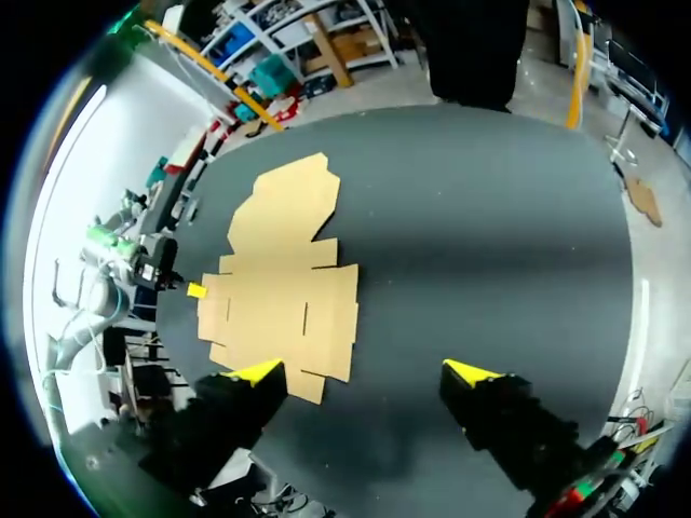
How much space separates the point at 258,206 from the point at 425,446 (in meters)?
0.479

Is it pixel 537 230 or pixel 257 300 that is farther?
pixel 257 300

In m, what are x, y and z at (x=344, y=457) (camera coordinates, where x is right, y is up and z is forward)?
(-0.021, -0.235, 0.226)

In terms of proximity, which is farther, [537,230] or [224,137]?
[224,137]

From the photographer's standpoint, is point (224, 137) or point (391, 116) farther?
point (224, 137)

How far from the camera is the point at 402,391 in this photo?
22.5 cm

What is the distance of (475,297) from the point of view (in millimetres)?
219

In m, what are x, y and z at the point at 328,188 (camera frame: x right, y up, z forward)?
(-0.051, 0.140, 0.338)

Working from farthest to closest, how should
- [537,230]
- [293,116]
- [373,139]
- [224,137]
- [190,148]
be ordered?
1. [224,137]
2. [293,116]
3. [190,148]
4. [373,139]
5. [537,230]

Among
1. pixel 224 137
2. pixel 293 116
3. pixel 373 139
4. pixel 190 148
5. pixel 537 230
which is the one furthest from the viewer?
pixel 224 137

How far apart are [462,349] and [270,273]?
29.3cm

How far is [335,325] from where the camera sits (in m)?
0.275

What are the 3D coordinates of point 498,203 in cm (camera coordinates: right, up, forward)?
(16.7, 8.9, 22.9)

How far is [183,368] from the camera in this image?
16.74 inches

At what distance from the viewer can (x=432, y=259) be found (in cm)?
24.8

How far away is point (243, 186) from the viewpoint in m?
0.466

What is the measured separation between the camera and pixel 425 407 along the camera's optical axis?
0.689ft

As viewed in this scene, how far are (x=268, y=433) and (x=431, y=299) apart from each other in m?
0.324

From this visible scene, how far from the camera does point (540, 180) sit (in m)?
0.208

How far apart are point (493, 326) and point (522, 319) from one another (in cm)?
3.4

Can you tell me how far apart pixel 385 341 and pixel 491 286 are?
132 millimetres

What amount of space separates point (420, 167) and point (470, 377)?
283mm

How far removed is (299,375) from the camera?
0.912ft
